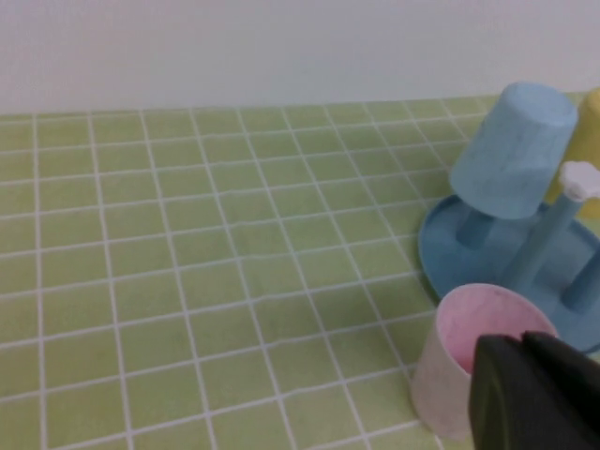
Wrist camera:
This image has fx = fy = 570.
<question>Estimate how far from the lens point (345, 46) is.</question>
<answer>24.3 inches</answer>
<question>am i right that point (464, 260) is further from camera than point (126, 332)
Write 1 for yes and 0 for no.</question>
<answer>1</answer>
<question>depth from camera for point (380, 183)</question>
<answer>23.6 inches</answer>
<question>Point (240, 176) — depth?</question>
<answer>22.2 inches</answer>
<question>How much distance separates the camera from point (263, 132)?</question>
<answer>24.5 inches</answer>
<question>What's the depth of point (218, 326) in this frame?</question>
<answer>17.3 inches</answer>
